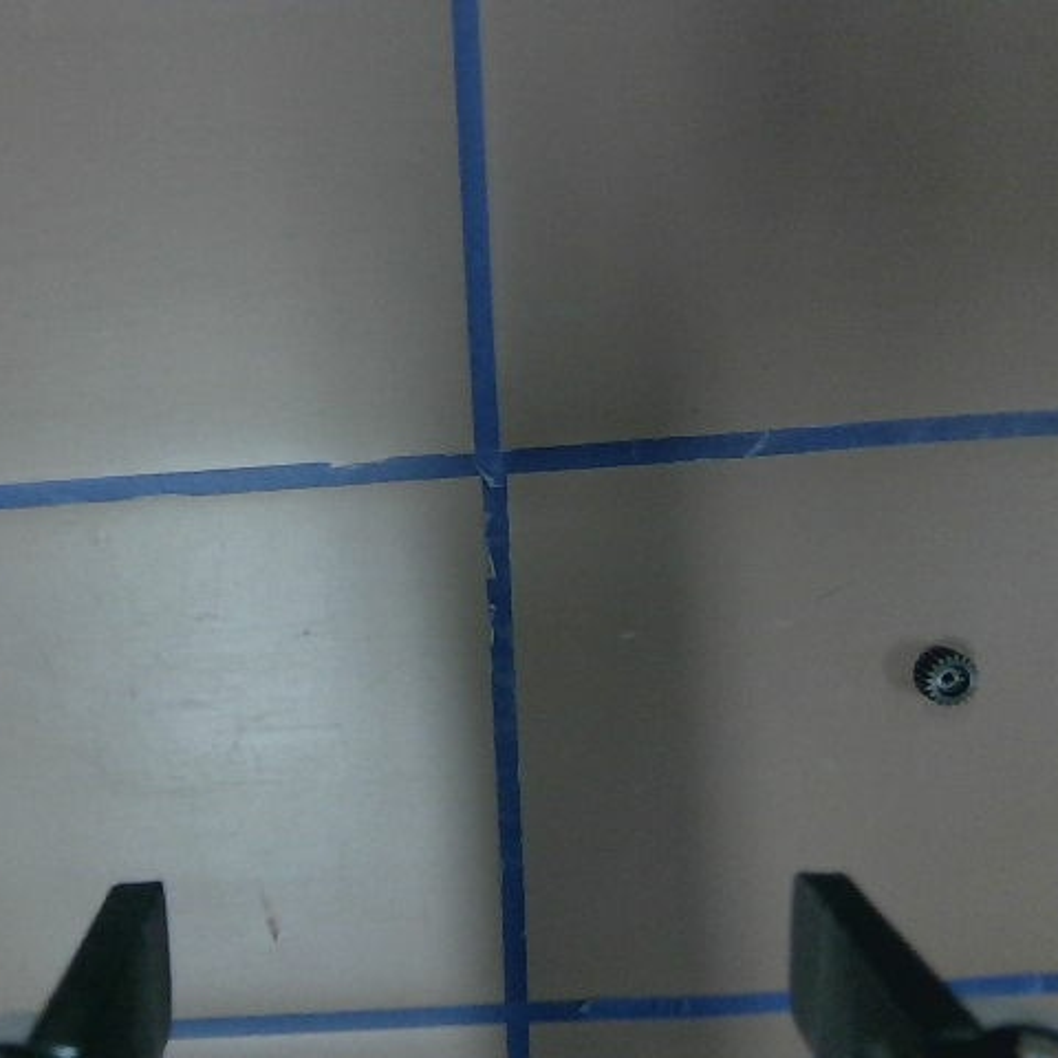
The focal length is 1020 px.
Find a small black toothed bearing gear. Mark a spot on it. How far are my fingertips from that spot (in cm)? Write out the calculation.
Where the fingertips would meet: pixel (472, 898), depth ≈ 16.0 cm
Small black toothed bearing gear: pixel (944, 673), depth ≈ 38.7 cm
Forward = object depth - fingertip depth = 38.7 - 16.0 = 22.7 cm
Right of the fingertips ≈ 19.6 cm
Down from the fingertips ≈ -0.3 cm
Total distance = √(forward² + right² + down²) = √(22.7² + 19.6² + (-0.3)²) = 30.0 cm
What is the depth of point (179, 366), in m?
0.378
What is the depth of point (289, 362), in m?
0.376
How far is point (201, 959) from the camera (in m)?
0.422
